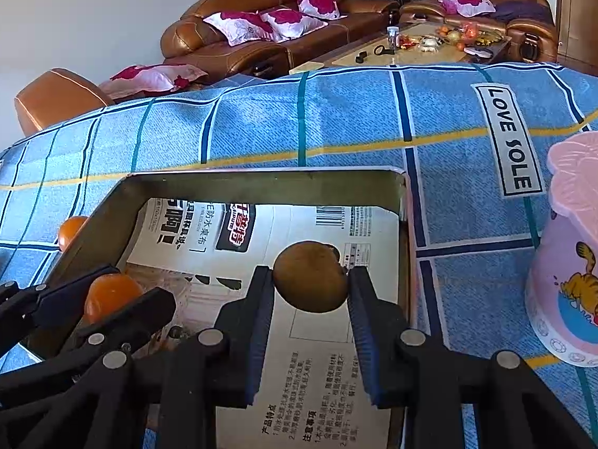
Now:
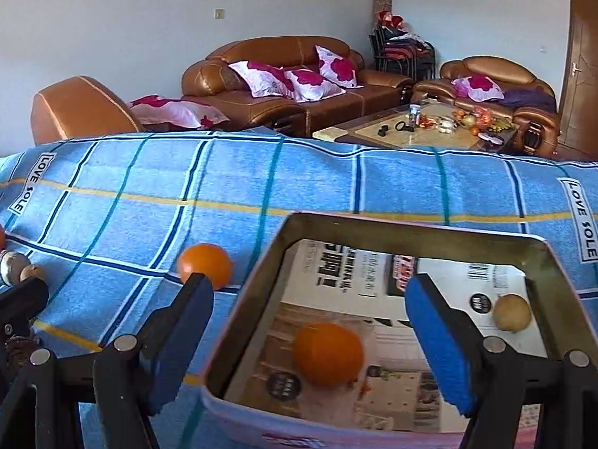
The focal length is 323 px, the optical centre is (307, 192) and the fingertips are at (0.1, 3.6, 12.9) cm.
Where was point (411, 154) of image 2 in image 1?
[273, 86]
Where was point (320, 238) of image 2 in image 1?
[163, 195]
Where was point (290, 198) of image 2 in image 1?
[152, 158]
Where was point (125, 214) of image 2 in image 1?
[45, 200]
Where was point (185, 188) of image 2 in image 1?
[81, 166]
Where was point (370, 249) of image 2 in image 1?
[206, 201]
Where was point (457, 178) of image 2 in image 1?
[318, 104]
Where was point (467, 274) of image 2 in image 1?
[314, 220]
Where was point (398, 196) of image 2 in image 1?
[248, 137]
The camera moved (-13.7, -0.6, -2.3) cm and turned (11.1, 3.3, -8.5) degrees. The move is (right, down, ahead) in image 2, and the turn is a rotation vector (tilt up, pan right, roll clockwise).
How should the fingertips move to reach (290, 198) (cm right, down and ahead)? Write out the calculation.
Same point in image 1: (152, 158)
Lens distortion: too large to triangulate
Depth ~ 28.0 cm
Right of the camera = (x - centre x) * depth / focal length = (290 - 307) * 28.0 / 323 = -1.5 cm
Down from the camera = (y - centre y) * depth / focal length = (198 - 192) * 28.0 / 323 = 0.5 cm
Offset = (right, down, depth) - fingertips = (-1.5, 0.5, 28.0) - (0.1, 3.6, 12.9) = (-1.6, -3.1, 15.1) cm
Is that point where the fingertips would close? no
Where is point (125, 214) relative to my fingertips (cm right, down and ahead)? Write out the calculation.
Same point in image 1: (45, 200)
Lens distortion: too large to triangulate
Depth ~ 27.8 cm
Right of the camera ~ -17.7 cm
Down from the camera ~ 2.2 cm
Offset = (right, down, depth) - fingertips = (-17.7, 2.2, 27.8) - (0.1, 3.6, 12.9) = (-17.8, -1.4, 14.9) cm
Is that point where the fingertips would close? no
